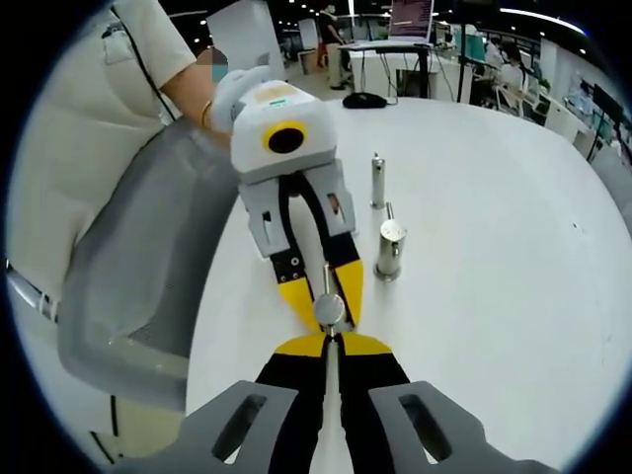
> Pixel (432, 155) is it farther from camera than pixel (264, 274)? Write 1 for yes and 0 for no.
1
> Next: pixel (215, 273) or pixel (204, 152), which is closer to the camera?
In the depth comparison of pixel (215, 273) and pixel (204, 152), the closer one is pixel (215, 273).
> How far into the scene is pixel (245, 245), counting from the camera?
Relative to the camera, pixel (245, 245) sits at a depth of 9.4 inches.
